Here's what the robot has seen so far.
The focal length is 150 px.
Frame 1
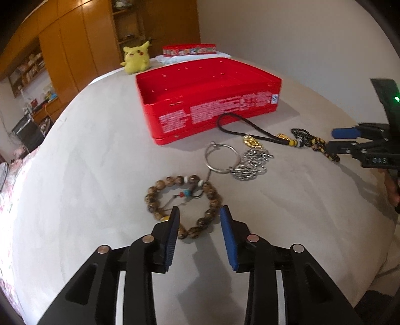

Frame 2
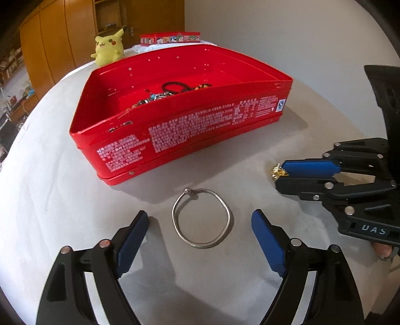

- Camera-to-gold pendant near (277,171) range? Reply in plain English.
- Its depth is about 5.0in.
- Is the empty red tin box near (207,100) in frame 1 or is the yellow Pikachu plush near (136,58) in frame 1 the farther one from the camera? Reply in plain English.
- The farther one is the yellow Pikachu plush.
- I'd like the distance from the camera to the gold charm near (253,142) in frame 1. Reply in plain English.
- It's roughly 7.9in from the lens.
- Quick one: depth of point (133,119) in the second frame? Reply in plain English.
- Point (133,119) in the second frame sits about 3.7in away.
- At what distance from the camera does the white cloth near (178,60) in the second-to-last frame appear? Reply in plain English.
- Estimated at 23.1in.
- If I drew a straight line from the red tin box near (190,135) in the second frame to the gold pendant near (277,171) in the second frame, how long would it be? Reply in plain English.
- Just about 3.4in.
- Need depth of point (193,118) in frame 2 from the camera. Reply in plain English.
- 4.7in from the camera.
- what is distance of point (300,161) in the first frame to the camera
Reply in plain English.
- It's 7.0in away.
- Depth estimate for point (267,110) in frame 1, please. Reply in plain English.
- It's about 10.0in away.
